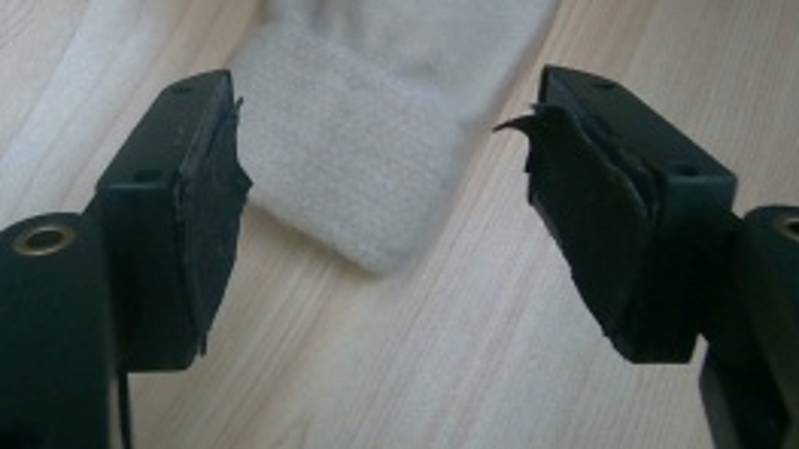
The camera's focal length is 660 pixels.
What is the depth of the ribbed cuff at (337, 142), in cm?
19.5
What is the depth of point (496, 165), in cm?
21.7
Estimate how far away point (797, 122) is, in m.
0.246
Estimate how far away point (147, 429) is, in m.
0.171
